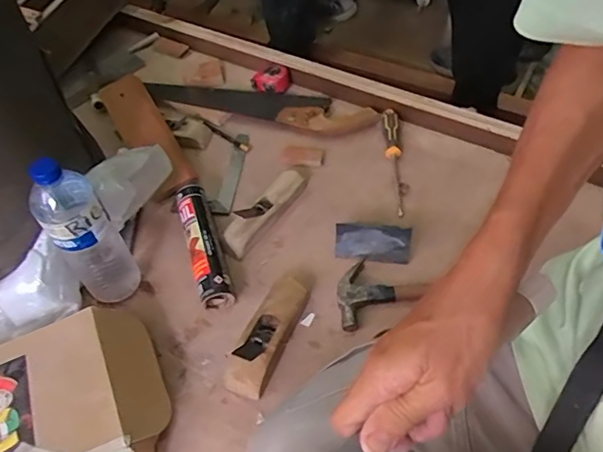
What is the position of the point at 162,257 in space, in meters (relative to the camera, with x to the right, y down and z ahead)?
(-0.225, 0.052, 0.840)

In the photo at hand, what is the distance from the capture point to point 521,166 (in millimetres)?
336

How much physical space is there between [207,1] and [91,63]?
835mm

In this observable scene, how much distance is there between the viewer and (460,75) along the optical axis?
1.303 m

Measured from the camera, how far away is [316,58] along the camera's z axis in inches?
63.11

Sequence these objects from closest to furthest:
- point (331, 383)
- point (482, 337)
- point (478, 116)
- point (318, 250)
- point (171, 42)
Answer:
point (482, 337) < point (331, 383) < point (318, 250) < point (478, 116) < point (171, 42)

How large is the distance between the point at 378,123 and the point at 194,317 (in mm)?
509

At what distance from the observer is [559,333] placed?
415mm

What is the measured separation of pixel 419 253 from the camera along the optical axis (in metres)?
0.812

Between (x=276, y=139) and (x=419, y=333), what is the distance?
2.405ft

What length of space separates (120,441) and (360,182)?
0.558 meters

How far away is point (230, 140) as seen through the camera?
39.48 inches

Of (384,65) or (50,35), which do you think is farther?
(384,65)

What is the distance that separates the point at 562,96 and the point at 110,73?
104.0 centimetres

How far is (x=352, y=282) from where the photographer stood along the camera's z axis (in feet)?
2.543

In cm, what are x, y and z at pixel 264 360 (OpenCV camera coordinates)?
(-4.8, 17.7, 68.2)

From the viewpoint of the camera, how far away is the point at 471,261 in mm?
309

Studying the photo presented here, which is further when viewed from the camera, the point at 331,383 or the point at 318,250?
the point at 318,250

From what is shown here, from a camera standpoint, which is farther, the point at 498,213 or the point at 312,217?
the point at 312,217

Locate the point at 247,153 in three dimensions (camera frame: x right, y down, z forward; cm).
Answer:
(-10.3, -13.9, 98.5)

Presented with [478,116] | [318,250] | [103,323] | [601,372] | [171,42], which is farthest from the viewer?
[171,42]

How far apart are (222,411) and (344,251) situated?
296mm

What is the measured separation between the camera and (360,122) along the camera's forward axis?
1001 mm
